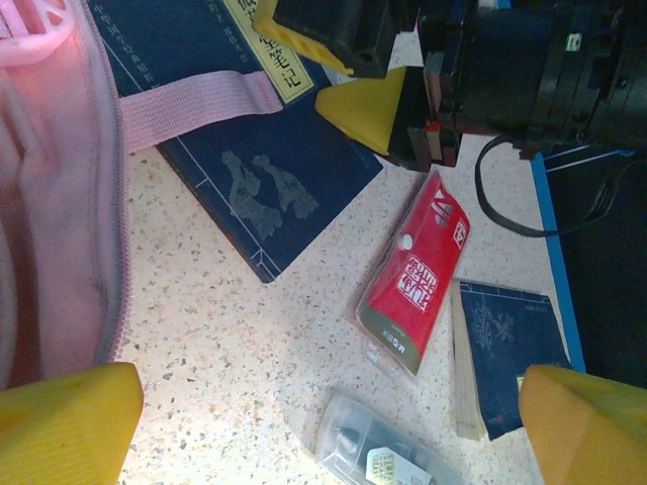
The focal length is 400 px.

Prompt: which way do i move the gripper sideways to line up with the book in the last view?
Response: right

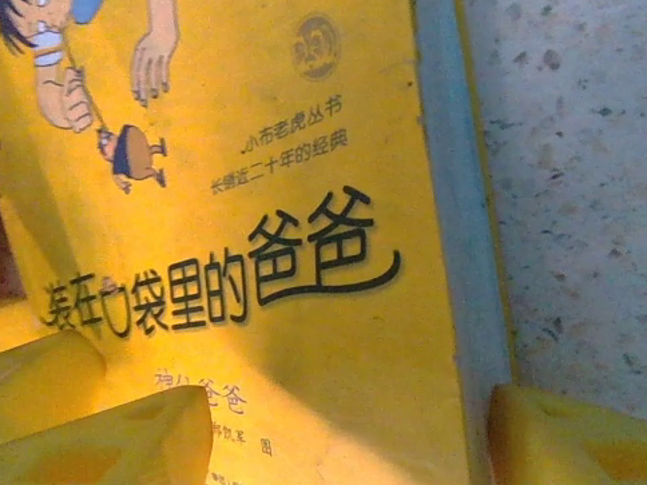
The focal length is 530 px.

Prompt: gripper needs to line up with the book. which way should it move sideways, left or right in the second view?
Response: left

